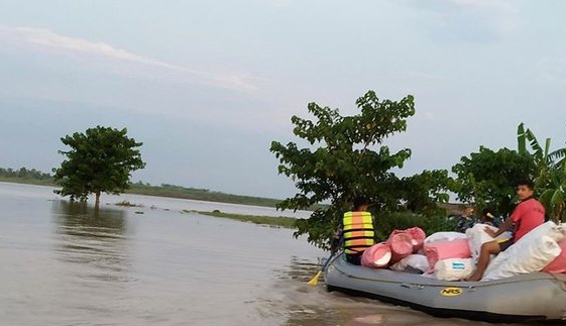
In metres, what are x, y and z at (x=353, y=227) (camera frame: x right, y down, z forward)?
(1.10, 1.01, 11.96)

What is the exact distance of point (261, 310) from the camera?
30.1ft

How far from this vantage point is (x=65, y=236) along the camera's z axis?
17.9m

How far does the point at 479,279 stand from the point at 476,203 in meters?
10.4

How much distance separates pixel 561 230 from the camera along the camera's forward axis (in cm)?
923

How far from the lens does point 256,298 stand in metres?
10.3

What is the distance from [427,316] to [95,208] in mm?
28093

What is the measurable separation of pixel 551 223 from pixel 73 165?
30095mm

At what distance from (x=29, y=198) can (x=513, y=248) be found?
36.7 m

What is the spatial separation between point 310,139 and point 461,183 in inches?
171

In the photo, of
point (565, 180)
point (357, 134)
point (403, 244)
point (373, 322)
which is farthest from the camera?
point (565, 180)

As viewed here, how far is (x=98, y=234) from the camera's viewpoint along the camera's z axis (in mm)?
19823

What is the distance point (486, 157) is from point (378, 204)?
6029 millimetres

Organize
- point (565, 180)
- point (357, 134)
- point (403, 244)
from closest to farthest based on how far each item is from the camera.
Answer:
1. point (403, 244)
2. point (357, 134)
3. point (565, 180)

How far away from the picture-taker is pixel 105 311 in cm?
813

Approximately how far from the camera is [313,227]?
1689 cm

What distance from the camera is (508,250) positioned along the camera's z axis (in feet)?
31.2

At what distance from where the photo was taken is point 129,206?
145 ft

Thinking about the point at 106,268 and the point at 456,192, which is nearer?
the point at 106,268

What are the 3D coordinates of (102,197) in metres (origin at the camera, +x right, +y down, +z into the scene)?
(-15.20, 2.89, 64.18)

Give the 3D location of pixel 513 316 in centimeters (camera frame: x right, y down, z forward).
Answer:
(274, 183, 914)

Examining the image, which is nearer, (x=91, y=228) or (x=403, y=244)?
(x=403, y=244)

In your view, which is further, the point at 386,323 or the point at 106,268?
the point at 106,268
